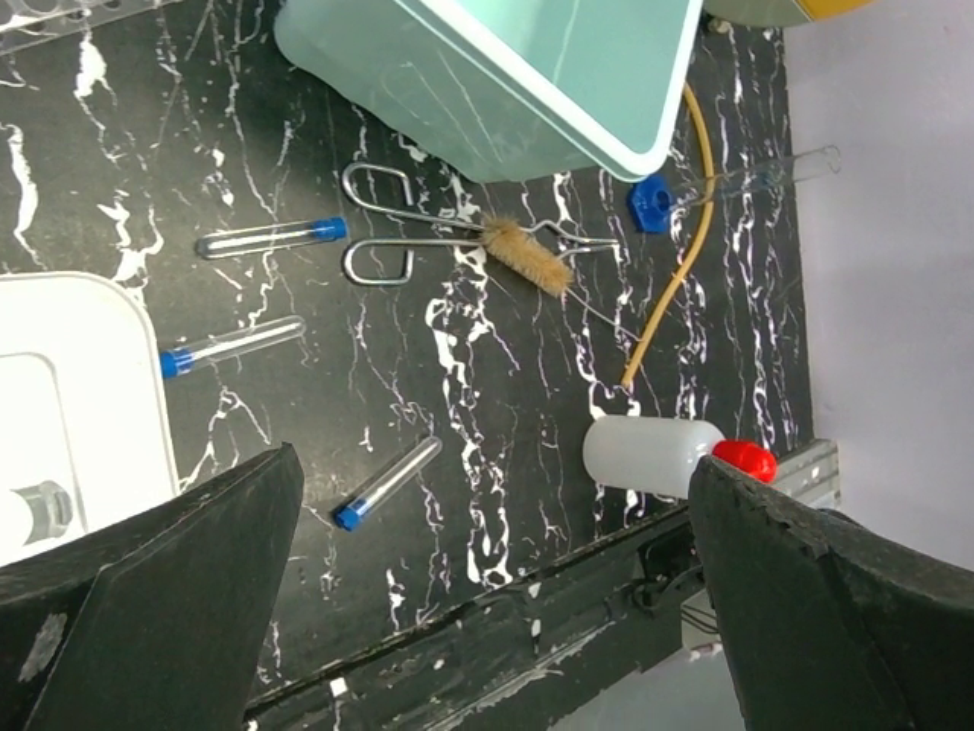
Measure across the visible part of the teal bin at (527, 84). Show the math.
Actual size ≈ 19.9 cm
Opposite edges: (340, 91), (679, 91)
Size in the image = 679 - 340 = 339 px
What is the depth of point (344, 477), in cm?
40.7
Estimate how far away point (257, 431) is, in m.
0.37
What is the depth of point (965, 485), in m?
0.72
